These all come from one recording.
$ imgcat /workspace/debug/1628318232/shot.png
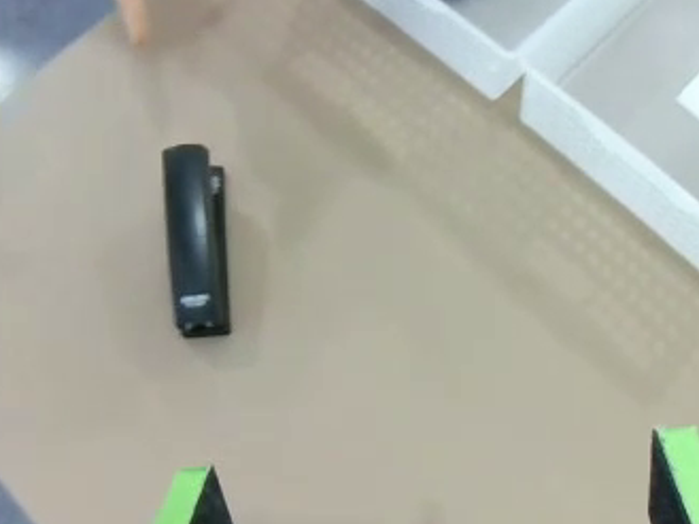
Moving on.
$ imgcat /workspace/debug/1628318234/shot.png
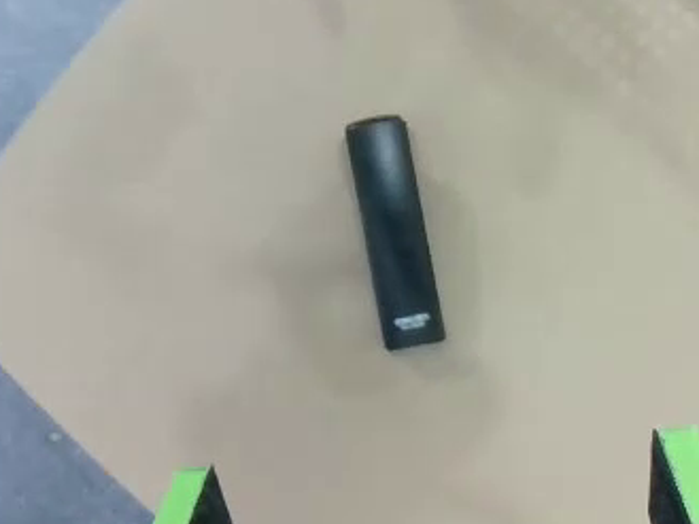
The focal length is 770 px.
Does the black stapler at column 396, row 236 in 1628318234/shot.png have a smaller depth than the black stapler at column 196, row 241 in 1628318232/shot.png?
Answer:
Yes.
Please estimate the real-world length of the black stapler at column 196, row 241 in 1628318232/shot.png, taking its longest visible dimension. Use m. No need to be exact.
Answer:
0.12 m.
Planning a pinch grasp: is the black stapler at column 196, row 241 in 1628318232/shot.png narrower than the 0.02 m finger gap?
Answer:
No.
